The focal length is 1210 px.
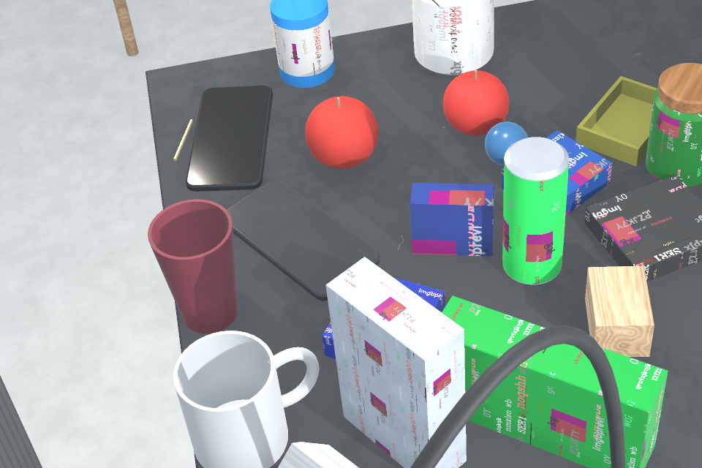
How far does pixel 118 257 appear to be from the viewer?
7.962 ft

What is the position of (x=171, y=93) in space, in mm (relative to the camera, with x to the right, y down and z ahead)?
(-194, -152, 1307)

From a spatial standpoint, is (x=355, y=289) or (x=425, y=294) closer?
(x=355, y=289)

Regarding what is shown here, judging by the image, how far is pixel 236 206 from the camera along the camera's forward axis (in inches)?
45.75

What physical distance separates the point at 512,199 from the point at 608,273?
0.10 metres

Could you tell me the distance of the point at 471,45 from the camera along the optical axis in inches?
49.63

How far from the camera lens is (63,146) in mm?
2686

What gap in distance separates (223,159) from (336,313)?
1.218 feet

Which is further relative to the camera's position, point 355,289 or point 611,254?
point 611,254

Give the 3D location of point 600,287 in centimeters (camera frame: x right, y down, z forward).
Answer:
(20.9, 4.5, 100.9)

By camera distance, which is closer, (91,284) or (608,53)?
(608,53)

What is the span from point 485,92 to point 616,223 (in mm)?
191

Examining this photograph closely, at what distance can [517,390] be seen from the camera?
91.3cm

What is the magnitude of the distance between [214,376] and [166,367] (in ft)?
4.17

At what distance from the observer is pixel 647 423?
863mm

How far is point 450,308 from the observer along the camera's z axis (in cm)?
93.4

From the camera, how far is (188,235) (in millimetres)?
1049
